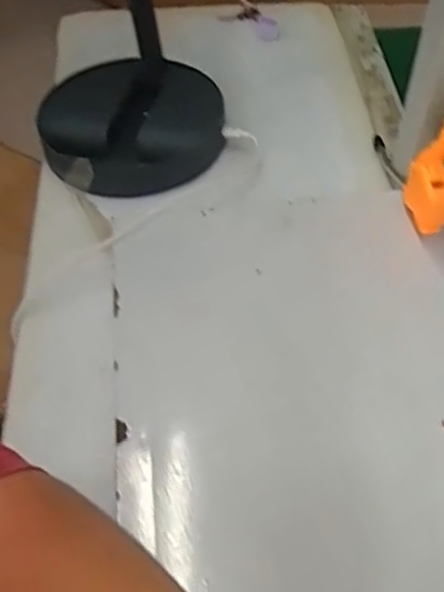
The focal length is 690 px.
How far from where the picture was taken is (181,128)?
1.954ft

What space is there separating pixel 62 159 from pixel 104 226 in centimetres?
9.9

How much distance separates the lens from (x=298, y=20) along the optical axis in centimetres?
71.8

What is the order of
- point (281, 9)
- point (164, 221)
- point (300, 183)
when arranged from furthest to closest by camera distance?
point (281, 9) > point (300, 183) > point (164, 221)

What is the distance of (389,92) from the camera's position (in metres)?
0.686

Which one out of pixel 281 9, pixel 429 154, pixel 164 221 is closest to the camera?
pixel 429 154

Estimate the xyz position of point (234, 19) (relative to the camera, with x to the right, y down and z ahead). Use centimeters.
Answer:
(1.5, -29.8, 73.7)

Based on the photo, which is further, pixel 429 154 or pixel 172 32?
pixel 172 32

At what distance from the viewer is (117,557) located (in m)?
0.296

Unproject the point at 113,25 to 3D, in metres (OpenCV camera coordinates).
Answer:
(-0.117, -0.296, 0.763)

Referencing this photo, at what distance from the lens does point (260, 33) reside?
2.344 ft

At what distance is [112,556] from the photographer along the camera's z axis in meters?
0.297

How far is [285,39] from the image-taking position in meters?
0.709

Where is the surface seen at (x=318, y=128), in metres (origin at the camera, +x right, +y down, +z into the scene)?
(0.090, -0.156, 0.629)

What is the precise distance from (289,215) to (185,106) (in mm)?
158

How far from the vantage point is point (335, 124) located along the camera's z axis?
0.626m

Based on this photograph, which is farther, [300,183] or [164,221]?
[300,183]

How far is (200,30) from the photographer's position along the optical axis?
2.453 feet

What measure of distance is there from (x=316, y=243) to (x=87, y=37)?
41.3cm

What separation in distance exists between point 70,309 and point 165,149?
6.72 inches

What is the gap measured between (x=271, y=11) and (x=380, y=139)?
226 millimetres

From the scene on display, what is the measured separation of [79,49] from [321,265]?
1.420 ft
